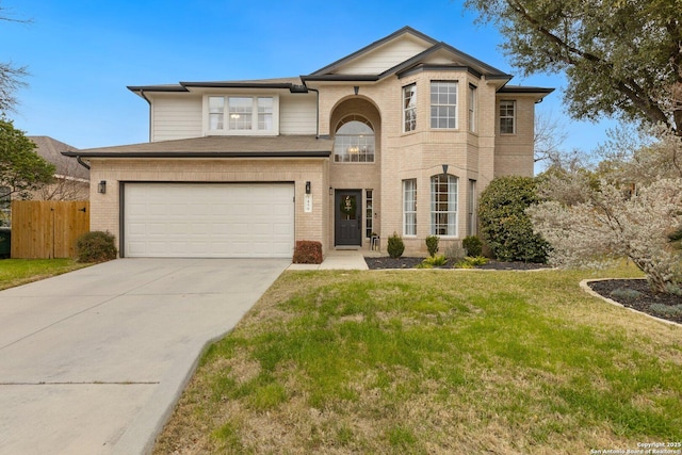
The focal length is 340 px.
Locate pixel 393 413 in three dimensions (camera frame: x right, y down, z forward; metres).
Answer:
(0.41, 1.46, 2.65)

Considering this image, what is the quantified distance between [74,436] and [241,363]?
1390 mm

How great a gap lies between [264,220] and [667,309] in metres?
9.59

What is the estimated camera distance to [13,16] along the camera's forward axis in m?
9.70

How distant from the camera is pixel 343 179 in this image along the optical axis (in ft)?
45.8

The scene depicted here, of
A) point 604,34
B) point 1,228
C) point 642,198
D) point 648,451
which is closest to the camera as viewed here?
point 648,451

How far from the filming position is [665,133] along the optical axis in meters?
6.07

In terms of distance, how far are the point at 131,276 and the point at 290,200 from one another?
4.87 meters

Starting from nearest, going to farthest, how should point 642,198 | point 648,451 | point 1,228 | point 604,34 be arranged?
point 648,451 < point 642,198 < point 604,34 < point 1,228

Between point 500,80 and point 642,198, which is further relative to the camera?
point 500,80

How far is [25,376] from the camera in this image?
3.29m

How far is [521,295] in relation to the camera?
596 centimetres

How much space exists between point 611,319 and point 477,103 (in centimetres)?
961

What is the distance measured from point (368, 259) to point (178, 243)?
6221mm

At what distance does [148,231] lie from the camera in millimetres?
10930

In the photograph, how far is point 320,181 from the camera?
10773mm

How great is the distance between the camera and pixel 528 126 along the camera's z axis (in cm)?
1377

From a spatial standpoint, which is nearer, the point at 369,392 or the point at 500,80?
the point at 369,392

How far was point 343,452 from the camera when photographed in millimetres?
2242

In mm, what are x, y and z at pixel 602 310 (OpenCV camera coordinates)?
(3966, 1260, 5121)

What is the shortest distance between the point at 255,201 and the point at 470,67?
8768 millimetres

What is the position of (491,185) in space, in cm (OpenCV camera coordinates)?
(509, -140, 1141)

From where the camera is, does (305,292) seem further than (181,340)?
Yes
